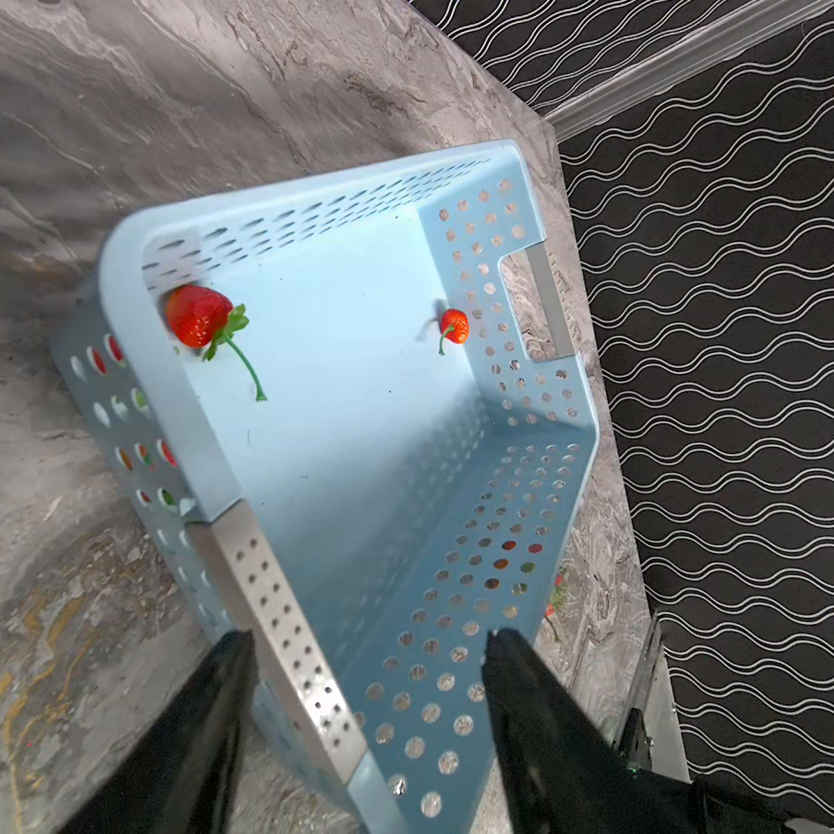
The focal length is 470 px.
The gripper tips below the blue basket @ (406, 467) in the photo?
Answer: Yes.
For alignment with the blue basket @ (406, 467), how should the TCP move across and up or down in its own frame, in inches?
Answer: Right by 0.8 inches, down by 3.4 inches.
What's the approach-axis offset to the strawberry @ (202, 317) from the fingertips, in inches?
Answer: ~4.8 inches.
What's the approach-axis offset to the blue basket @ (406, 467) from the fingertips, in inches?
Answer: ~7.4 inches.
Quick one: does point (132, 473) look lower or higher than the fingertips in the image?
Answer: Higher.
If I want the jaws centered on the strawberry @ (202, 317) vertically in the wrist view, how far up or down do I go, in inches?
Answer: Up by 1.2 inches.
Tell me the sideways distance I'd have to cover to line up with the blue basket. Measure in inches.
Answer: Right by 0.8 inches.
